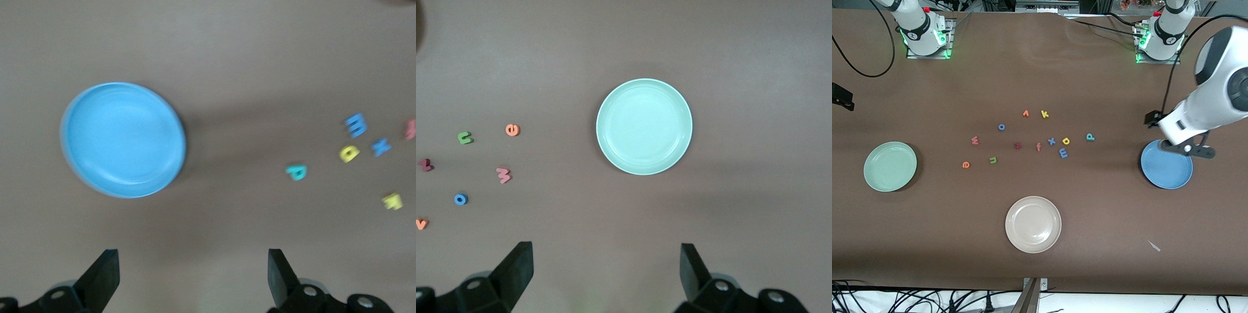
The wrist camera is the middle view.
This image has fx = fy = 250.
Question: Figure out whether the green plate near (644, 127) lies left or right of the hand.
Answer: right

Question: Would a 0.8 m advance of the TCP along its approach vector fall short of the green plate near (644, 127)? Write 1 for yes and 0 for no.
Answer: 0

